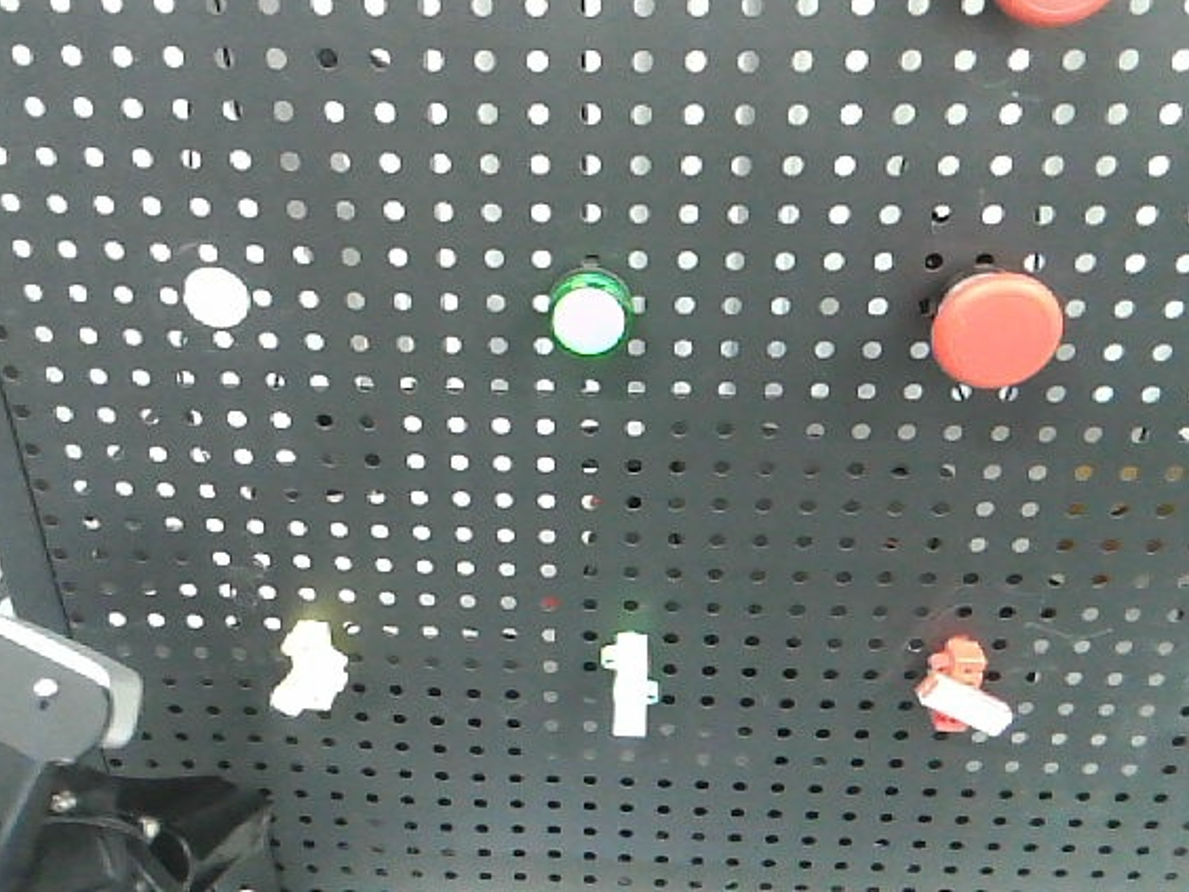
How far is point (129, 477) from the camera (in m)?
0.389
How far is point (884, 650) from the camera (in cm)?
40.8
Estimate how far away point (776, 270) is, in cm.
33.7
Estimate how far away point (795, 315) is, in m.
0.343
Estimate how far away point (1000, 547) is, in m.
0.385
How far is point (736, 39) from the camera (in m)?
0.306
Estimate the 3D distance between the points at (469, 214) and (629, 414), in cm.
8.9
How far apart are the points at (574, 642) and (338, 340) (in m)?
0.152
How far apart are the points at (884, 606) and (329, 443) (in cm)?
21.7
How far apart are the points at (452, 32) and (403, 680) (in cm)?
25.5
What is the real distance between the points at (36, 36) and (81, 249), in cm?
6.8
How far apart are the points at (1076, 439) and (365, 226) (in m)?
0.255
